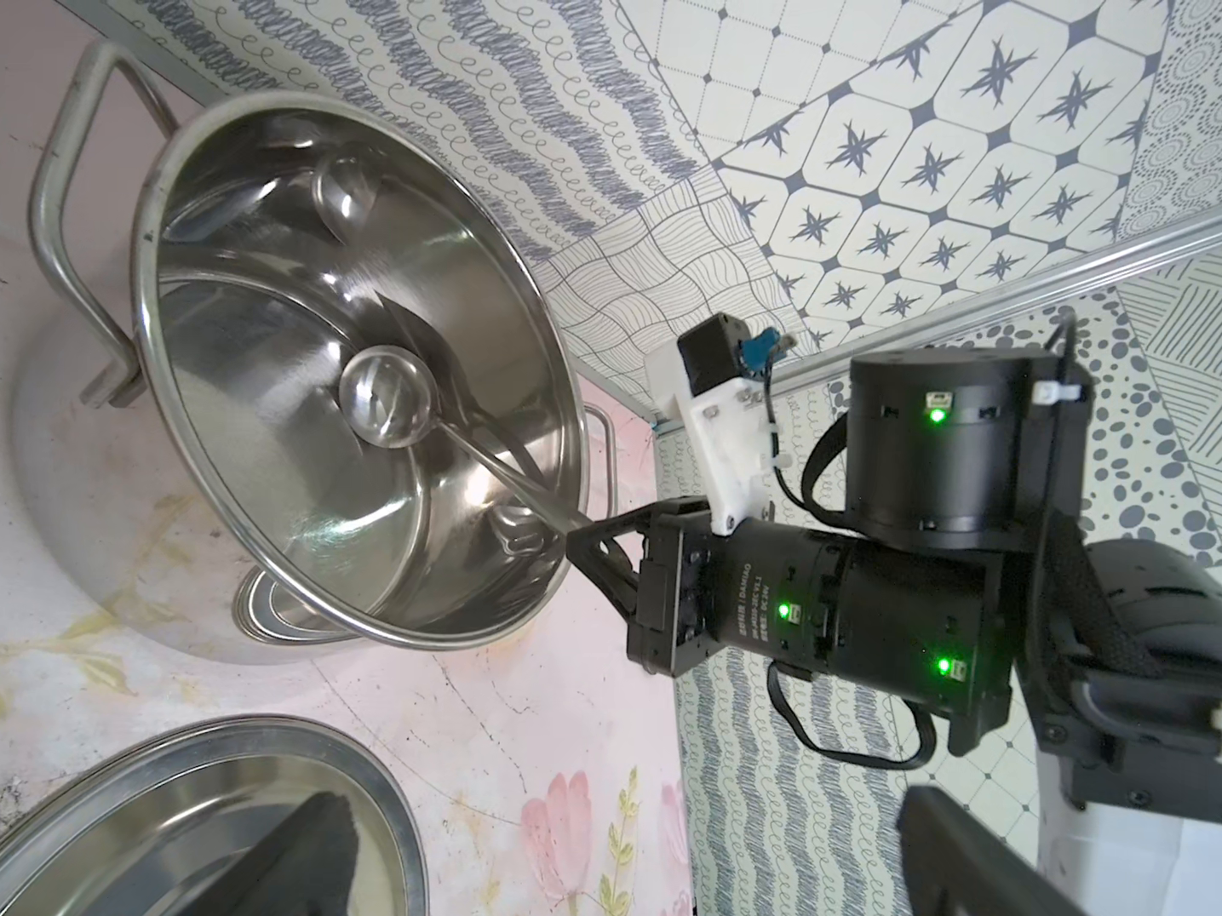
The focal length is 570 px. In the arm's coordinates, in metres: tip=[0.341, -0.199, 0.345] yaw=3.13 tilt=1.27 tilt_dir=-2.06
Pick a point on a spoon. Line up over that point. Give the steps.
Spoon: at (389, 395)
Going straight down, the gripper lands at: (11, 854)
Gap right in the picture ≈ 0.102 m
Gap up in the picture ≈ 0.306 m
Picture right, in the arm's axes = (cos(yaw), sin(yaw)) = (cos(3.13), sin(3.13)) = (-1.000, 0.012)
Picture up, in the arm's axes = (-sin(yaw), cos(yaw)) = (-0.012, -1.000)
Move = gap right × picture right + gap up × picture up = 0.102 × (-1.000, 0.012) + 0.306 × (-0.012, -1.000) = (-0.106, -0.305) m
Goal = tip + move = (0.341, -0.199) + (-0.106, -0.305) = (0.235, -0.504) m
Distance to move = √((-0.106)² + (-0.305)²) = 0.323 m
Lined up already (within 0.02 m)? 0.323 ≥ 0.02, so no
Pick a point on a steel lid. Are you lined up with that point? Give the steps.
Steel lid: at (128, 842)
Going straight down, the gripper lands at: (11, 854)
Gap right in the picture ≈ 0.040 m
Gap up in the picture ≈ 0.005 m
Picture right, in the arm's axes = (cos(yaw), sin(yaw)) = (cos(3.13), sin(3.13)) = (-1.000, 0.012)
Picture up, in the arm's axes = (-sin(yaw), cos(yaw)) = (-0.012, -1.000)
Move = gap right × picture right + gap up × picture up = 0.040 × (-1.000, 0.012) + 0.005 × (-0.012, -1.000) = (-0.040, -0.005) m
Goal = tip + move = (0.341, -0.199) + (-0.040, -0.005) = (0.301, -0.204) m
Distance to move = √((-0.040)² + (-0.005)²) = 0.040 m
Lined up (within 0.02 m)? 0.040 ≥ 0.02, so no
